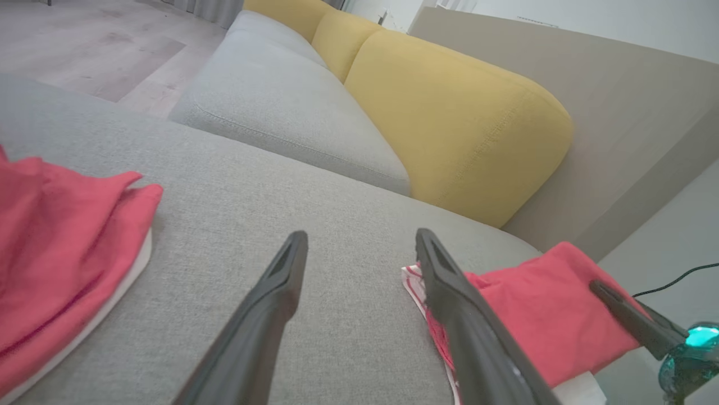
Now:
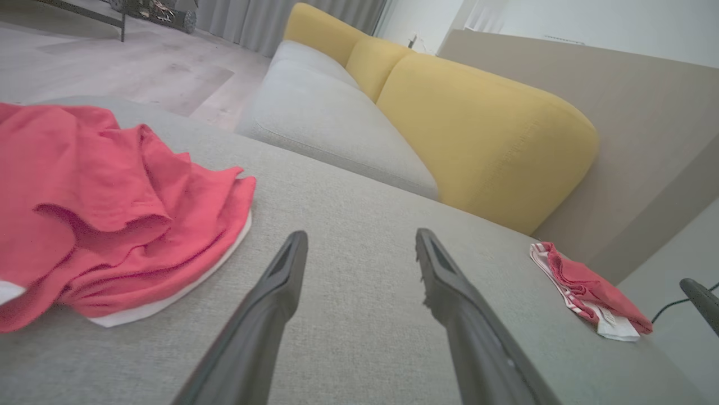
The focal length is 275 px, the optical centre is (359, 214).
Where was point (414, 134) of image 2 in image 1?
[384, 118]
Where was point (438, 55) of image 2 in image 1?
[409, 33]
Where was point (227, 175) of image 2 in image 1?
[113, 186]
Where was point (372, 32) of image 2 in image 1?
[340, 6]
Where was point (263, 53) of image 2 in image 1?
[221, 23]
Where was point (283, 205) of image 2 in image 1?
[207, 220]
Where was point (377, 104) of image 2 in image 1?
[345, 85]
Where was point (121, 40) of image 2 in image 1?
[48, 4]
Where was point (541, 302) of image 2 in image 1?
hidden
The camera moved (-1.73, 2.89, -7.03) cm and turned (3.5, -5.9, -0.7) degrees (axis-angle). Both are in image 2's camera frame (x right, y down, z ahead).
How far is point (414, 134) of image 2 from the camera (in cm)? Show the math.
In image 1: (384, 118)
Lens distortion: small
With the camera's turn undone = (384, 118) rotated by (-3.5, 5.9, 0.7) degrees = (413, 136)
Shift in y = 136 - 134 = 2 px, too small to triangulate
Depth ≈ 110.2 cm
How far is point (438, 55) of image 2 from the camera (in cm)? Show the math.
In image 1: (409, 33)
Lens distortion: small
With the camera's turn undone = (409, 33) rotated by (-3.5, 5.9, 0.7) degrees = (439, 53)
Shift in y = 53 - 55 = -2 px, too small to triangulate
Depth ≈ 176.6 cm
